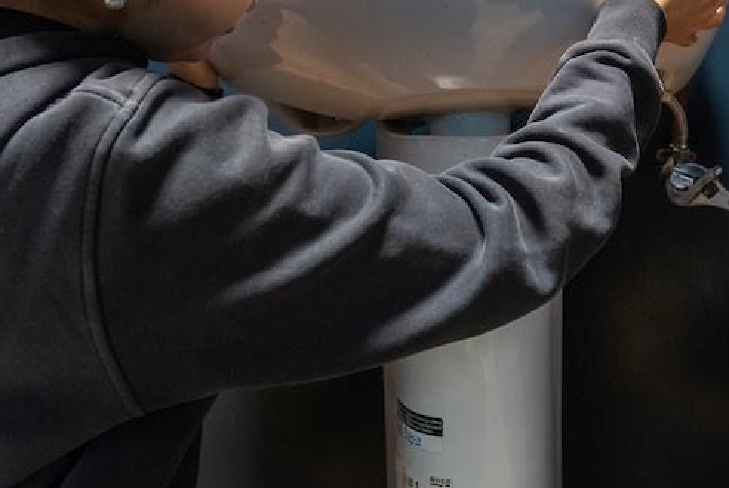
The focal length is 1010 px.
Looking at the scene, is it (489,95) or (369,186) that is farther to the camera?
(489,95)

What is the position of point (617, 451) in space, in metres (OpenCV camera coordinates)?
(0.31, 0.25, 1.24)

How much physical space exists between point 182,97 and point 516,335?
43 centimetres

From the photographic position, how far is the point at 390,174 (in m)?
0.56

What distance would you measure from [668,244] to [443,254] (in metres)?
0.68

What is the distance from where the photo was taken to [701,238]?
3.80 ft

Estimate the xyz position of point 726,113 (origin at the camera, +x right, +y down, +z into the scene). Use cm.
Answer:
(42, -15, 113)

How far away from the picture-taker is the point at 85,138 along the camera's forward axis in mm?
508

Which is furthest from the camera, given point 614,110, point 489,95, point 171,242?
point 489,95

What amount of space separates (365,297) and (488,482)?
403 mm

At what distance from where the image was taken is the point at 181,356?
548 millimetres

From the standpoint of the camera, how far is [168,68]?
115 cm

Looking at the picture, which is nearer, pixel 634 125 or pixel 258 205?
pixel 258 205

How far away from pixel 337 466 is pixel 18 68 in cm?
88

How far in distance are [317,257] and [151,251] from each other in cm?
8

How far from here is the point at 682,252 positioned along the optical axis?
1.16 meters

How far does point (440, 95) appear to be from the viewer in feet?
2.76

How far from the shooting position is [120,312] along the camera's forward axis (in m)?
0.53

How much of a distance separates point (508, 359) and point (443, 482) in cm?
12

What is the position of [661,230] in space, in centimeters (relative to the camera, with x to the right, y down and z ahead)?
(35, -1, 116)

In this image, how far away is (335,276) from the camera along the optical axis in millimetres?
542

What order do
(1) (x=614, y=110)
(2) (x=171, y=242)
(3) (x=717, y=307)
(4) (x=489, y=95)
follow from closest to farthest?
(2) (x=171, y=242) < (1) (x=614, y=110) < (4) (x=489, y=95) < (3) (x=717, y=307)

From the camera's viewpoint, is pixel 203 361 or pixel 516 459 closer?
pixel 203 361
